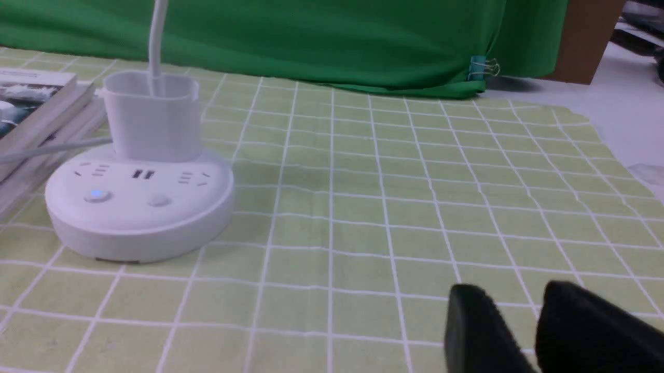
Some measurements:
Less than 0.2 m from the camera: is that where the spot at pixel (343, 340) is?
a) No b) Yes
a) No
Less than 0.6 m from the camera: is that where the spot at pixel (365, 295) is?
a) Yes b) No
a) Yes
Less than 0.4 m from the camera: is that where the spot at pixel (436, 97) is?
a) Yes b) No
b) No
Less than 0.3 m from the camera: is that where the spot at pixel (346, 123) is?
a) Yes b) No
b) No
